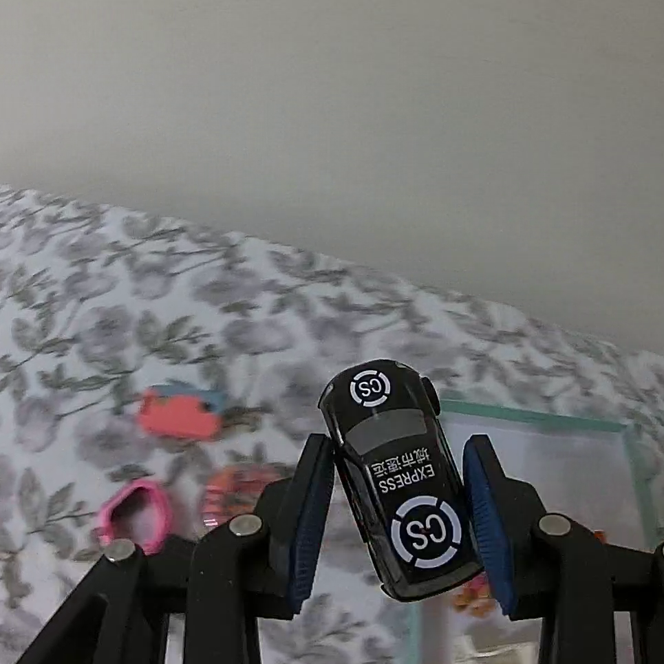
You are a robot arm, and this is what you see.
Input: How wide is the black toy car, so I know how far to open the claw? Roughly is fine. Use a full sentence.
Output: The black toy car is approximately 0.03 m in width.
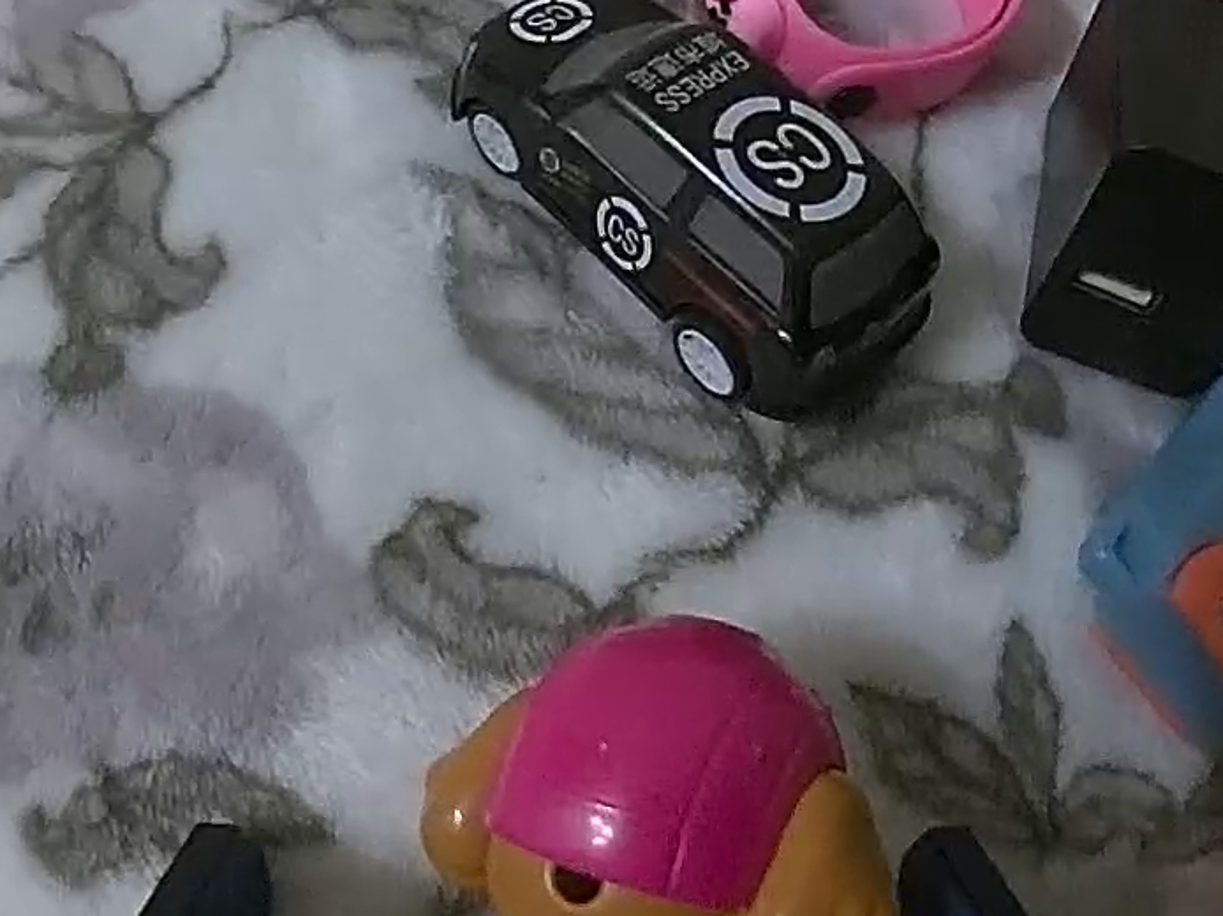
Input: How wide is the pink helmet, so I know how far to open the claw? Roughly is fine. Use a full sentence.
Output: The pink helmet is approximately 0.03 m in width.
